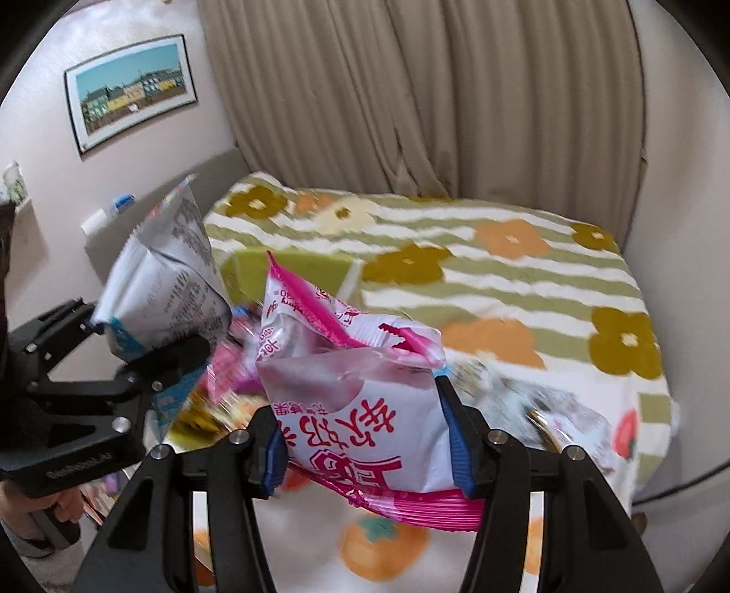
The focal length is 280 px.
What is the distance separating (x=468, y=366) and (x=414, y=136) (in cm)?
109.7

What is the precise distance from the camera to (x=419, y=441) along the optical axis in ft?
0.266

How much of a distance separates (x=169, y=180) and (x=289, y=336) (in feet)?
4.824

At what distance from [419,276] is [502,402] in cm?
56.9

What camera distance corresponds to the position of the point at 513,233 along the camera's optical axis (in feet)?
2.856

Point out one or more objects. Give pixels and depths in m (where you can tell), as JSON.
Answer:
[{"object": "green box", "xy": [297, 269]}, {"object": "pink bag", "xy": [356, 402], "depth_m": 0.082}]

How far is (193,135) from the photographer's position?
1.069 meters

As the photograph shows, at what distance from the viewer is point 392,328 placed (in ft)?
0.358

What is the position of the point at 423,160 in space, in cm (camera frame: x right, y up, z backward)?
(25.8, 65.3, -109.3)

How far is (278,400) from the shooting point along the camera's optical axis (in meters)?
0.085

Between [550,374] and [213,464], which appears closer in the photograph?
[213,464]

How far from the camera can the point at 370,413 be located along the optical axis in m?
0.082

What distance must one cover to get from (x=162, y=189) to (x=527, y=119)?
1.630 m

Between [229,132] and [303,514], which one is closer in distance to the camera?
[303,514]

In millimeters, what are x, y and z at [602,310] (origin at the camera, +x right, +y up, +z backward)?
(651, -6, -557)

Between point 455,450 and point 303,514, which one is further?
point 303,514

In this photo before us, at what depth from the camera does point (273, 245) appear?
1038mm

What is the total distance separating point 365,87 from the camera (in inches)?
37.44
